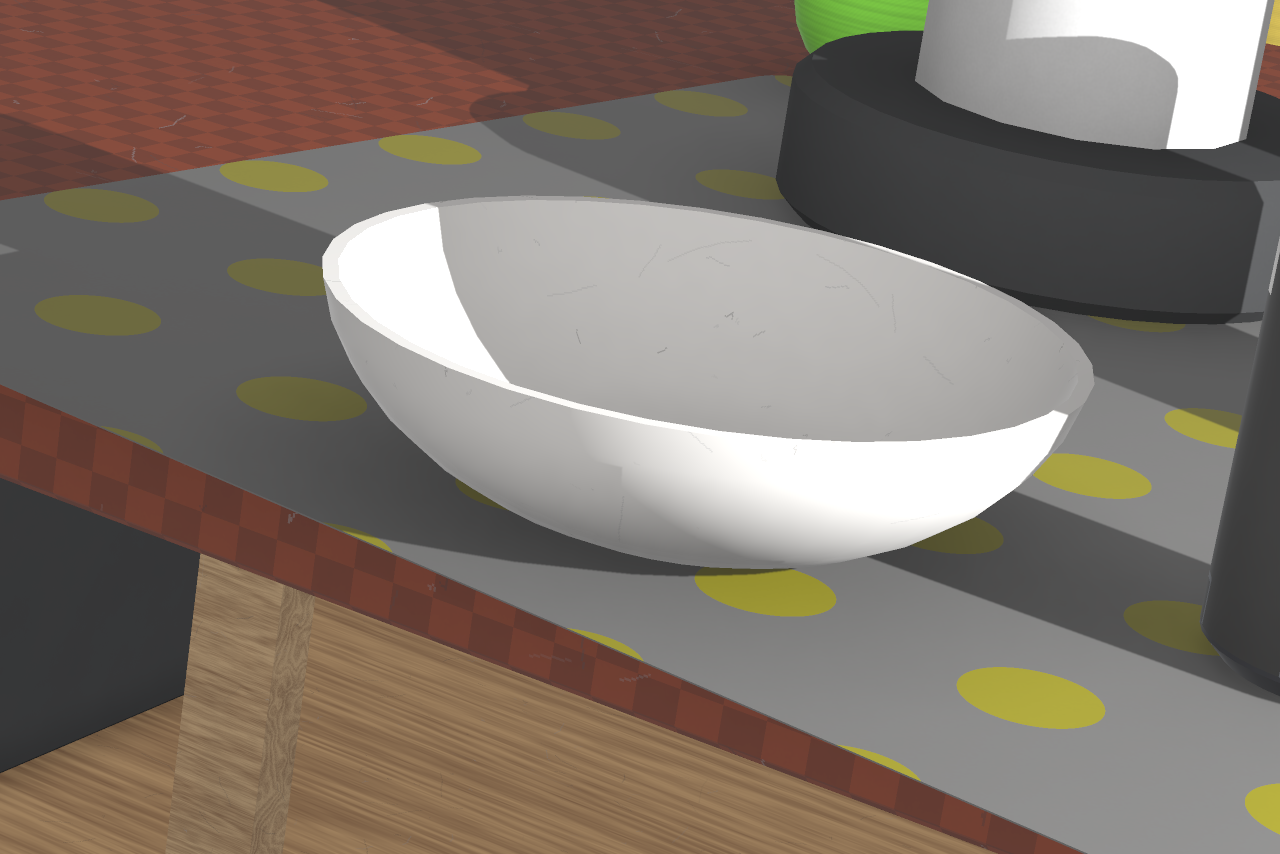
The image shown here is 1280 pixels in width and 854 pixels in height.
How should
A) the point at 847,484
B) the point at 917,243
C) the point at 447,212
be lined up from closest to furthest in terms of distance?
the point at 847,484 → the point at 447,212 → the point at 917,243

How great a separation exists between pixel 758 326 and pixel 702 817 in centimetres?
179.2

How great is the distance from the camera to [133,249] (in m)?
0.81

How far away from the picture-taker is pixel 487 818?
246.9 centimetres

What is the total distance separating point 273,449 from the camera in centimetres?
69.8

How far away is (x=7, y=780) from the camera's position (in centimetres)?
241.6

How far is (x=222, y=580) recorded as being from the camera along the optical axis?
2176 mm

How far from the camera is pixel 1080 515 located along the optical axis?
73.1 centimetres

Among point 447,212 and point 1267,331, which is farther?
point 447,212

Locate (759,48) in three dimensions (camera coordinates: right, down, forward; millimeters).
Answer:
(35, -110, 1087)

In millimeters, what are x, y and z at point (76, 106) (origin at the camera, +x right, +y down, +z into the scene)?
(-138, -78, 912)

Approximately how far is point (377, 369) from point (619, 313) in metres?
0.10

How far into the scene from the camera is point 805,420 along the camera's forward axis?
2.417 ft

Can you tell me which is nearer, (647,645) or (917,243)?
(647,645)

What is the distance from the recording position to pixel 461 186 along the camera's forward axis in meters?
0.89

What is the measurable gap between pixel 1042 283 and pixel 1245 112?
80 millimetres

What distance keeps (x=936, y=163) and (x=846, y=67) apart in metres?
0.06

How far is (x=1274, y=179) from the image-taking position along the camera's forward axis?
87.2cm

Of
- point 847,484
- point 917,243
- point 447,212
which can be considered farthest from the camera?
point 917,243

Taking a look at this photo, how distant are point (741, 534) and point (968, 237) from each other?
0.24m

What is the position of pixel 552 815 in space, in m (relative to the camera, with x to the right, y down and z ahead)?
(-0.058, 0.259, 2.488)

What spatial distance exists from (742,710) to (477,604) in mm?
57
